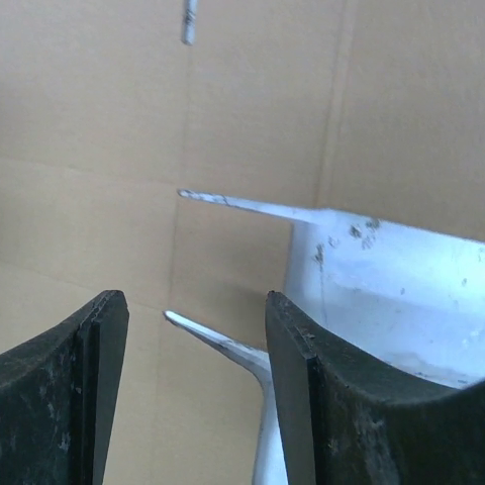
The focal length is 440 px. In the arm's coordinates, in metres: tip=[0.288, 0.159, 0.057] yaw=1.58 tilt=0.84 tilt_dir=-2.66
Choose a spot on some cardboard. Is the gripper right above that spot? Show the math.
Cardboard: at (44, 108)
Spot straight below the gripper: (245, 274)
Error right in the image ≈ -0.108 m
Error up in the image ≈ 0.078 m
Image right, in the arm's axes = (cos(yaw), sin(yaw)) = (cos(1.58), sin(1.58)) = (-0.009, 1.000)
Image up, in the arm's axes = (-sin(yaw), cos(yaw)) = (-1.000, -0.009)
Move = error right × image right + error up × image up = -0.108 × (-0.009, 1.000) + 0.078 × (-1.000, -0.009) = (-0.077, -0.109) m
Goal = tip + move = (0.288, 0.159) + (-0.077, -0.109) = (0.211, 0.050) m
Distance to move = √((-0.077)² + (-0.109)²) = 0.133 m
Lined up (within 0.02 m)? 0.133 ≥ 0.02, so no
